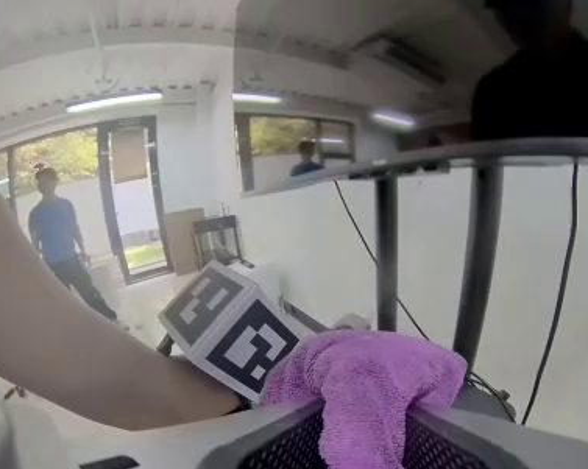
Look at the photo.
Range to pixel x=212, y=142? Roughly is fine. ~11 ft
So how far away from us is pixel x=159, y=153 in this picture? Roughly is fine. ~12 ft
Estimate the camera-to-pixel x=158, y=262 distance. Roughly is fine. ~12 ft
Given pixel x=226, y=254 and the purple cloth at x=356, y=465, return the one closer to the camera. The purple cloth at x=356, y=465
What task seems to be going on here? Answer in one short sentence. Someone seems to be putting a cloth into a basket or taking it out.
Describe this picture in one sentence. In a bright white room, a purple cloth hangs over the edge of a dark basket beside a cube with black and white markers, with an arm in the foreground, a large glossy screen on a stand, and a person in a blue shirt near the windows.
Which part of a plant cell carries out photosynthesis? The chloroplast
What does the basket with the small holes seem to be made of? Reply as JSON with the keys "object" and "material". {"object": "basket", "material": "plastic"}
